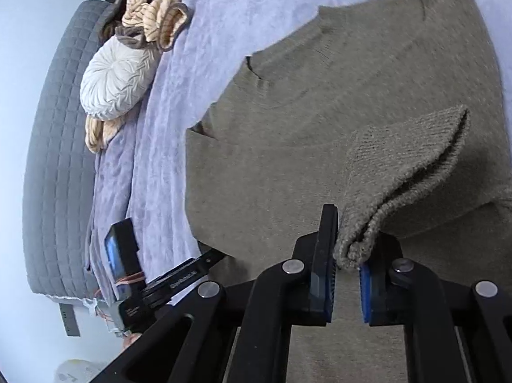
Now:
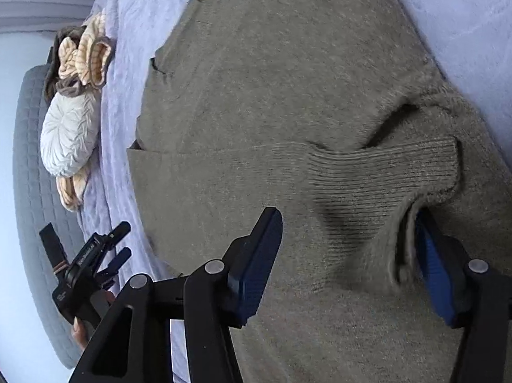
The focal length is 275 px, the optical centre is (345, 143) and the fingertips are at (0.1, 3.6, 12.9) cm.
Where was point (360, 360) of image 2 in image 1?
[389, 364]
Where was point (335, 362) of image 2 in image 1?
[362, 364]
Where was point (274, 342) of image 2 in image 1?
[310, 340]
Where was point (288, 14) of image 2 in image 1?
[418, 96]
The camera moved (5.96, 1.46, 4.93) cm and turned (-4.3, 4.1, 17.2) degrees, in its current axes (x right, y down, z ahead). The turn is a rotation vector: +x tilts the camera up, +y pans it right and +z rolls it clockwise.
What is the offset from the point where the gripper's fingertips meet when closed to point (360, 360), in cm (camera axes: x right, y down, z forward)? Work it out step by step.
Same point in image 1: (389, 364)
Lens distortion: too large to triangulate
Depth by eye ≈ 13.0 cm
Right of the camera ≈ 1.0 cm
Down from the camera ≈ 13.3 cm
From the fingertips = (right, down, depth) - fingertips = (1.0, 13.3, 13.0) - (0.1, 3.6, 12.9) = (0.9, 9.7, 0.1) cm
Between the fingers? no
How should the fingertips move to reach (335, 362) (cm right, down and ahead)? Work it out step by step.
Same point in image 1: (362, 364)
Lens distortion: too large to triangulate
Depth by eye ≈ 14.0 cm
Right of the camera ≈ -0.6 cm
Down from the camera ≈ 14.6 cm
From the fingertips = (right, down, depth) - fingertips = (-0.6, 14.6, 14.0) - (0.1, 3.6, 12.9) = (-0.7, 11.0, 1.1) cm
Between the fingers? no
